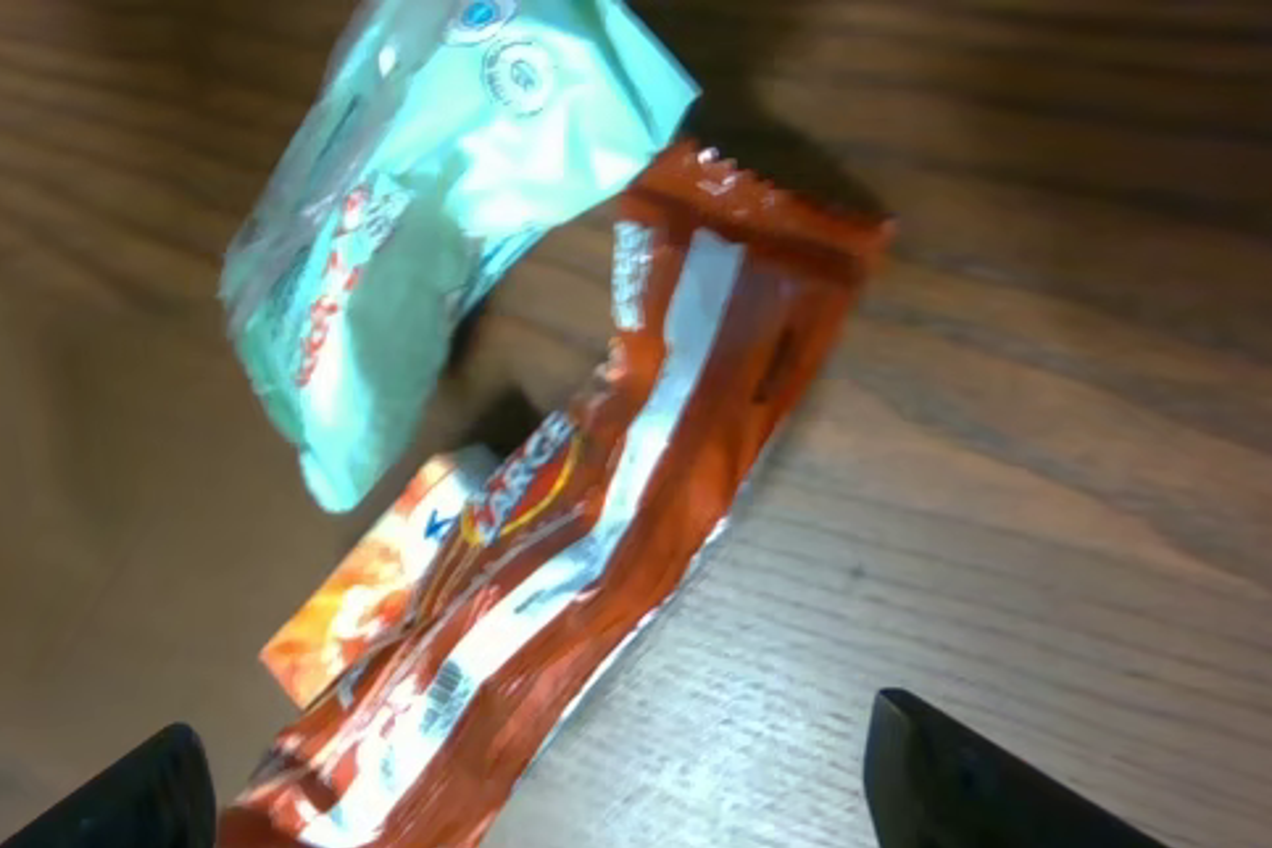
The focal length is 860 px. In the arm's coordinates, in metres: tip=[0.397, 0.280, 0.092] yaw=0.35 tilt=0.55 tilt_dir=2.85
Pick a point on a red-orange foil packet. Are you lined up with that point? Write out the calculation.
Red-orange foil packet: at (359, 815)
Spot straight below the gripper: (721, 589)
Offset right in the picture ≈ -0.059 m
Offset up in the picture ≈ -0.041 m
Picture right, in the arm's axes = (cos(yaw), sin(yaw)) = (cos(0.35), sin(0.35)) = (0.939, 0.343)
Picture up, in the arm's axes = (-sin(yaw), cos(yaw)) = (-0.343, 0.939)
Move = offset right × picture right + offset up × picture up = -0.059 × (0.939, 0.343) + (-0.041) × (-0.343, 0.939) = (-0.041, -0.059) m
Goal = tip + move = (0.397, 0.280) + (-0.041, -0.059) = (0.356, 0.221) m
Length of the move = √((-0.041)² + (-0.059)²) = 0.072 m
Lined up (within 0.02 m)? 0.072 ≥ 0.02, so no
